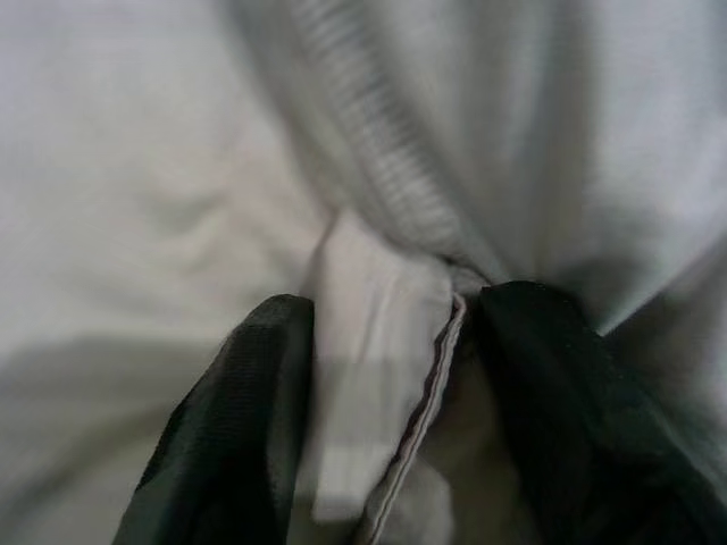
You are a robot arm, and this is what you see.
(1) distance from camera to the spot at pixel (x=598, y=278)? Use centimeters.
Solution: Roughly 8.0 cm.
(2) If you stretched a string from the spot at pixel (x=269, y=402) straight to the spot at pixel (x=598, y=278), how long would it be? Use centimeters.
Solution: The distance is about 5.9 cm.
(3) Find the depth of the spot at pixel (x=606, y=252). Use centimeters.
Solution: 7.6 cm.
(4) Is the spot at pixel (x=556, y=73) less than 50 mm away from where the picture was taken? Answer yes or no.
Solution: no
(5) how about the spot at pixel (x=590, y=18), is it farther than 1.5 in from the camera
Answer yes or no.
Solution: yes
